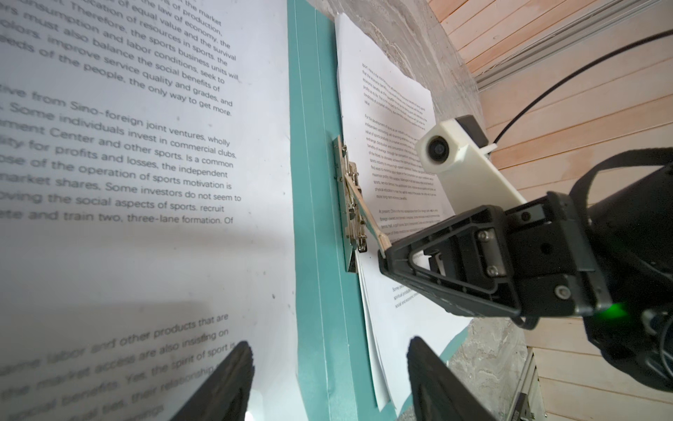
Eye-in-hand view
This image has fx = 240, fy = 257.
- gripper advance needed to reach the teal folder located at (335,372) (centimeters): 3
